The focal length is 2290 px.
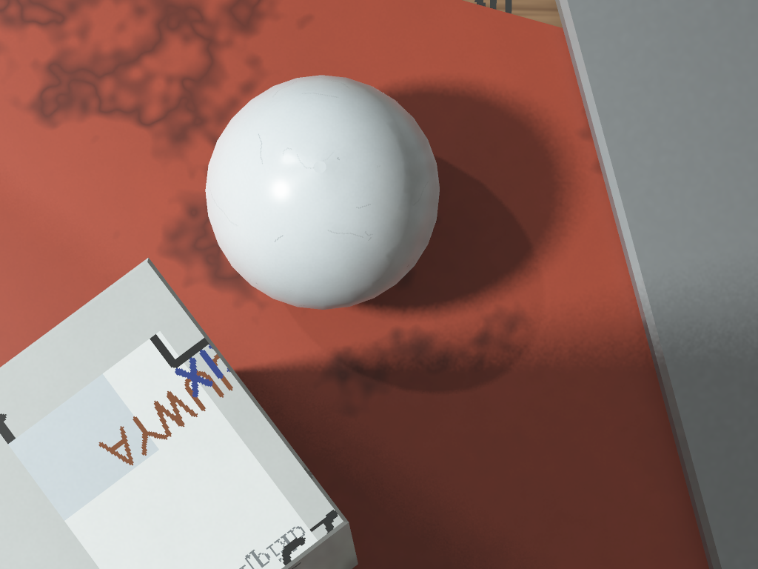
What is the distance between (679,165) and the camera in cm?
67.7

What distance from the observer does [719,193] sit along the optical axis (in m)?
0.676

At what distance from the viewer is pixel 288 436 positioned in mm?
676

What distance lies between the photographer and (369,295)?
0.647 meters

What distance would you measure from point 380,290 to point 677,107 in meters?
0.109

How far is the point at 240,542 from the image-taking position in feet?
1.573

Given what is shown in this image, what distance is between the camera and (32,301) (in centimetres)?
68.3

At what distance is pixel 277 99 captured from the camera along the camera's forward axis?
63.6 centimetres

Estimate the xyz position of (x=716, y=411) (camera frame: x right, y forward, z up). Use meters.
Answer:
(0.098, 0.665, -0.037)

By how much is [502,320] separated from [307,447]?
69mm

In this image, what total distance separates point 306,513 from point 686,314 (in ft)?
0.722

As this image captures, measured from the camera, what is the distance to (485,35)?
2.284 feet

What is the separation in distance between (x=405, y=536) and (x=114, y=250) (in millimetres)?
122

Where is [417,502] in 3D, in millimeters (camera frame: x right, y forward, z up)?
(11, 673, -64)

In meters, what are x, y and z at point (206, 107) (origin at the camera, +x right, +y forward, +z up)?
(-0.052, 0.693, 0.054)

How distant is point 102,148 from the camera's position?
2.265ft

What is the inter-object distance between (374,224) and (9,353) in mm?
127

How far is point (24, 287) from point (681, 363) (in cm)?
19.6
